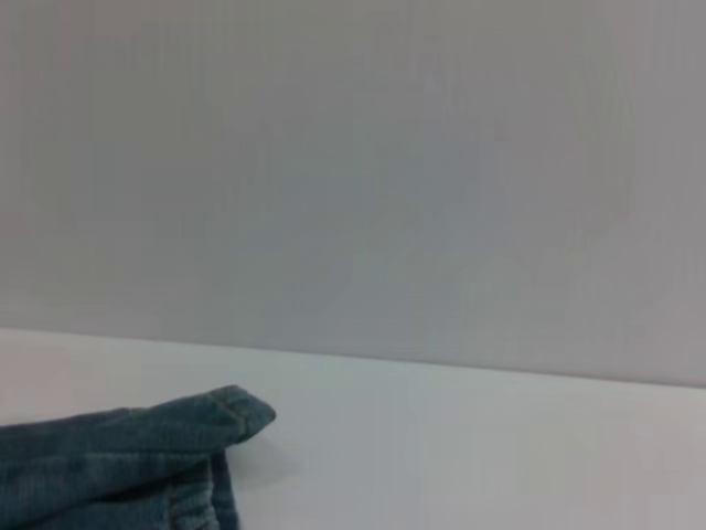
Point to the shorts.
x=132, y=453
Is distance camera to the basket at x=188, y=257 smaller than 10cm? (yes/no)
I can't see the basket here.
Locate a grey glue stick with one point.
This photo doesn't show any grey glue stick.
